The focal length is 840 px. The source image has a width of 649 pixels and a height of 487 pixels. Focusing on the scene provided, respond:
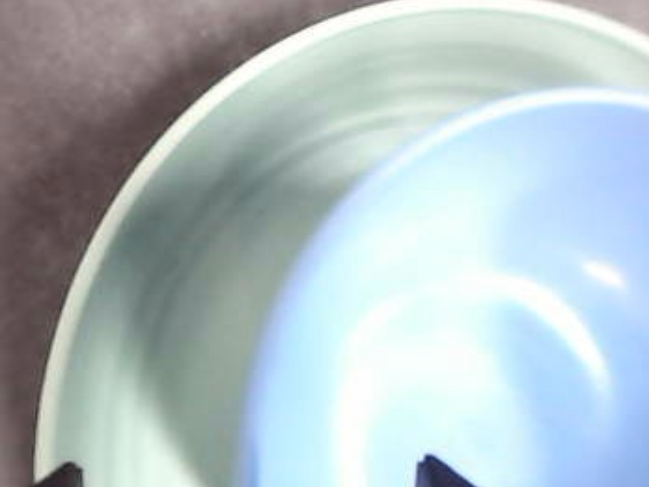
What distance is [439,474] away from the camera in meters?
0.113

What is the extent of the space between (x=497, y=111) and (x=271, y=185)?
5.9 cm

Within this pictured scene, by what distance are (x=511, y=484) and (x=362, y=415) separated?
0.041 meters

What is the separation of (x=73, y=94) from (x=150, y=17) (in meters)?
0.026

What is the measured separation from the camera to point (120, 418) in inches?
6.73

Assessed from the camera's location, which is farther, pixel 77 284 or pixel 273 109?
pixel 273 109

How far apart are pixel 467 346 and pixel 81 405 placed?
96 millimetres

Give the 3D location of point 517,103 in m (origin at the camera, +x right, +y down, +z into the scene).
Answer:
(0.035, -0.026, 0.161)

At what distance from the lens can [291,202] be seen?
0.661 ft

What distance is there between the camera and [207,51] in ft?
0.658

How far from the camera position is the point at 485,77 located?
0.207 metres

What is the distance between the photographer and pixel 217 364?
18.8cm

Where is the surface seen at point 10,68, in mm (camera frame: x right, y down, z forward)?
(-70, -39, 185)

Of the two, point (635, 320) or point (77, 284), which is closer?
point (77, 284)

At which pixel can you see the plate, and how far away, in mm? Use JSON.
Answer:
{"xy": [183, 297], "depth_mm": 186}

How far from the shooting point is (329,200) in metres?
0.204

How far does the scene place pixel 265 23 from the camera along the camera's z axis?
0.676 ft

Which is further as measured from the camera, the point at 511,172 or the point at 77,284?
the point at 511,172

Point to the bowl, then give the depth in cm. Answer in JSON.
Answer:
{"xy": [575, 392], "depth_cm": 21.2}
